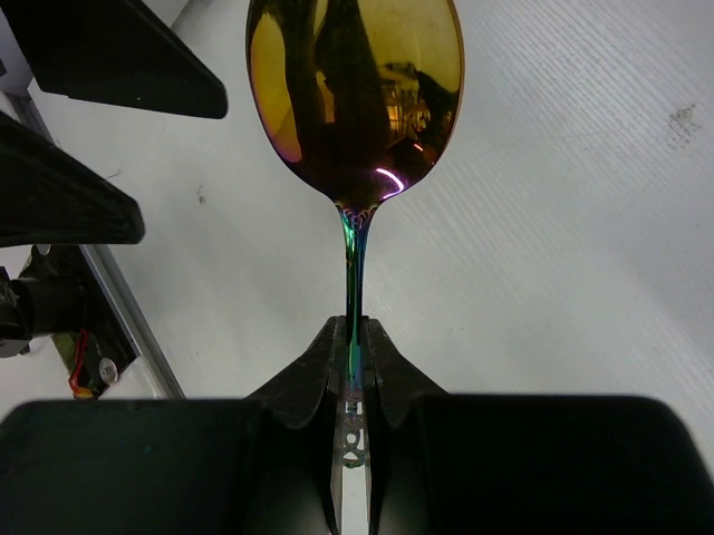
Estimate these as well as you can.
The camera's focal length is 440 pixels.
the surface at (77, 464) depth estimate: 3.1 cm.
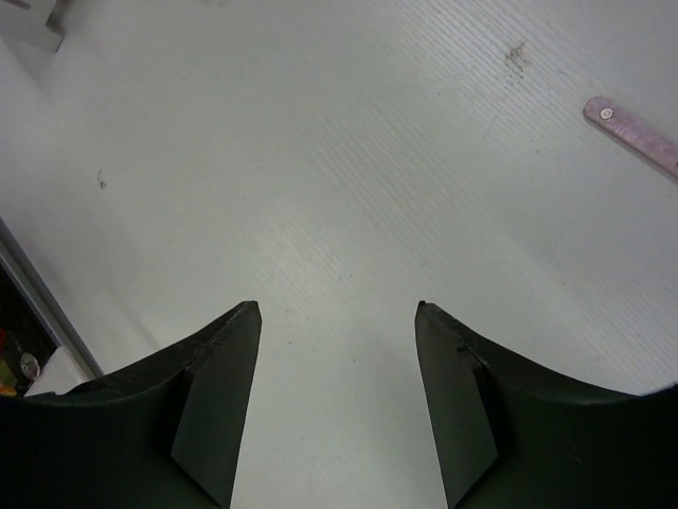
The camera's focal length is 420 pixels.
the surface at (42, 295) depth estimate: 43.5 cm.
